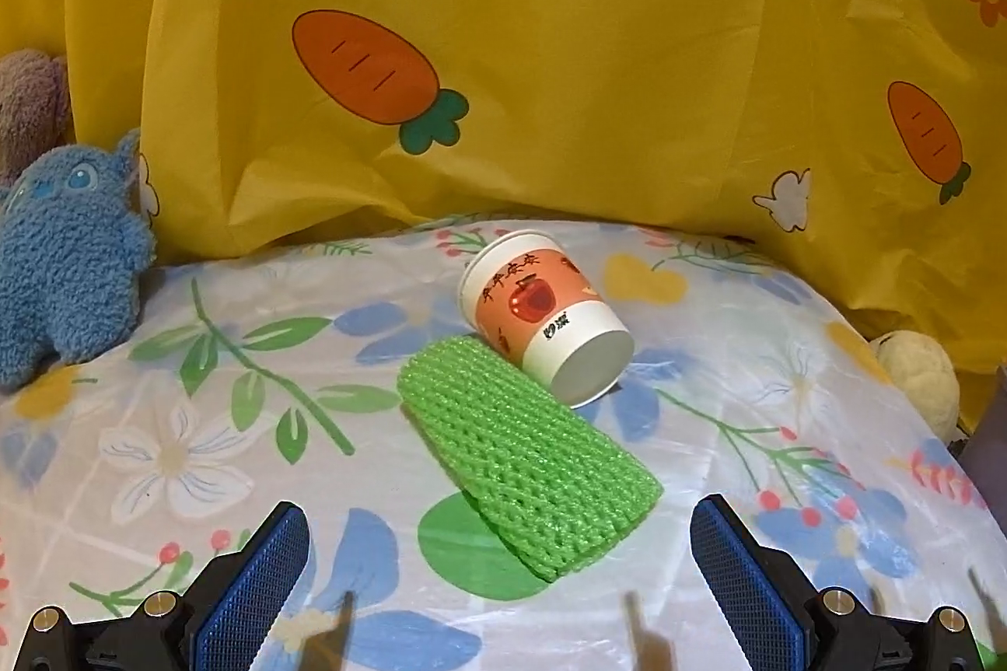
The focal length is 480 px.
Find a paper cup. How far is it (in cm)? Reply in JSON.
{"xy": [525, 295], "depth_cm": 22.8}
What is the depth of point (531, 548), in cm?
16.9
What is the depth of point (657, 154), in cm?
31.4
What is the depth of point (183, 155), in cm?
25.1
